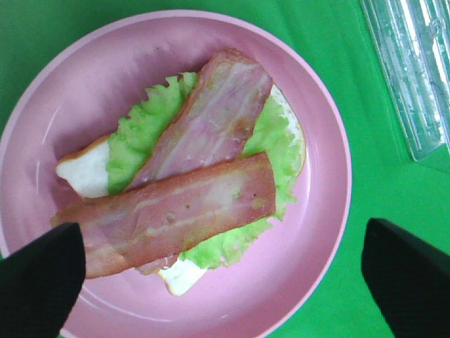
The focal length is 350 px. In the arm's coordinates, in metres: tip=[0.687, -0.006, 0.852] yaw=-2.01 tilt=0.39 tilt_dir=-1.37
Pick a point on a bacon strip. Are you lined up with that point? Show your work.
Bacon strip: pixel (138, 227)
Spot straight below the gripper: (176, 190)
Error right in the image ≈ -0.021 m
Error up in the image ≈ -0.019 m
Image right, in the arm's axes = (cos(yaw), sin(yaw)) = (cos(-2.01), sin(-2.01)) = (-0.425, -0.905)
Image up, in the arm's axes = (-sin(yaw), cos(yaw)) = (0.905, -0.425)
Move = error right × image right + error up × image up = -0.021 × (-0.425, -0.905) + (-0.019) × (0.905, -0.425) = (-0.008, 0.027) m
New position = tip + move = (0.687, -0.006) + (-0.008, 0.027) = (0.679, 0.021) m
Distance to move = √((-0.008)² + 0.027²) = 0.028 m
Lined up (within 0.02 m)? 0.028 ≥ 0.02, so no
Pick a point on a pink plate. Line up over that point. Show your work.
Pink plate: pixel (74, 103)
Spot straight below the gripper: (176, 190)
Error right in the image ≈ -0.053 m
Error up in the image ≈ 0.048 m
Image right, in the arm's axes = (cos(yaw), sin(yaw)) = (cos(-2.01), sin(-2.01)) = (-0.425, -0.905)
Image up, in the arm's axes = (-sin(yaw), cos(yaw)) = (0.905, -0.425)
Move = error right × image right + error up × image up = -0.053 × (-0.425, -0.905) + 0.048 × (0.905, -0.425) = (0.066, 0.028) m
New position = tip + move = (0.687, -0.006) + (0.066, 0.028) = (0.753, 0.022) m
Distance to move = √(0.066² + 0.028²) = 0.072 m
Already lined up (within 0.02 m)? 0.072 ≥ 0.02, so no
